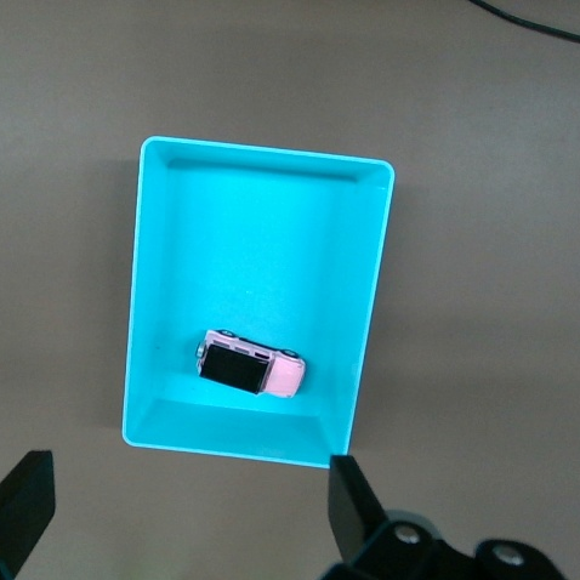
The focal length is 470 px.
Tell the distance of the fingers tips to the jeep. Measure in m.
Answer:
About 0.361 metres.
From the jaws, how far left or right is the bin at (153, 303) in m?
Answer:
Just about 0.069 metres left.
Give the along-axis distance from the fingertip plane to the bin. Measure in m.
Answer:
I'd say 0.382 metres.
